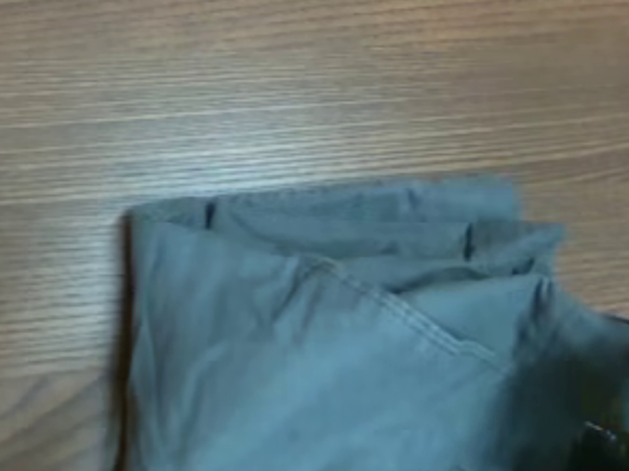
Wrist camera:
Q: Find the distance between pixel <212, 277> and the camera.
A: Around 36.5 cm
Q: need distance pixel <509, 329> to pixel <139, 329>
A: Around 21.4 cm
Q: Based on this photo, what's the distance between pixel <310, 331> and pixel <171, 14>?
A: Around 19.6 cm
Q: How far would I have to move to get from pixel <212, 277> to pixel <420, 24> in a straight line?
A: Around 20.9 cm
